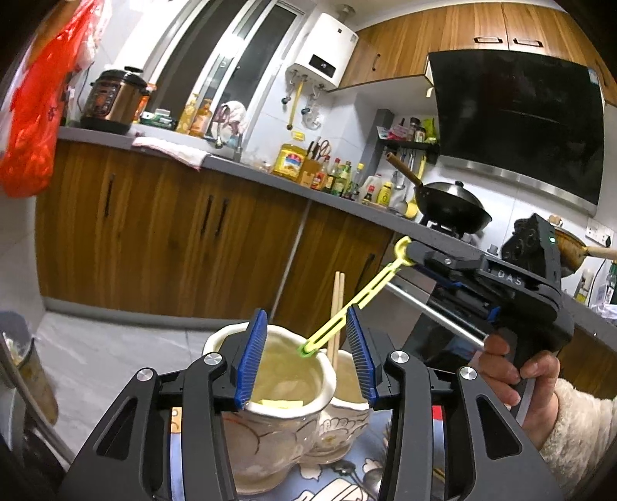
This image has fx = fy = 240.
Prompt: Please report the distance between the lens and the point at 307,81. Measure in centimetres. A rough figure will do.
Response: approximately 129 centimetres

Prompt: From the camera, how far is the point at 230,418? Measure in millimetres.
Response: approximately 101 millimetres

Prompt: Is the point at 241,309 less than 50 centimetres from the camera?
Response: nope

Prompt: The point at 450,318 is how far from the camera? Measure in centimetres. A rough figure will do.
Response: approximately 51 centimetres

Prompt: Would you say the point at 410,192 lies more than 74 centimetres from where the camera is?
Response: yep

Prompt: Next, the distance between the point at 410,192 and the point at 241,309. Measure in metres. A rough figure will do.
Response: approximately 1.11 metres

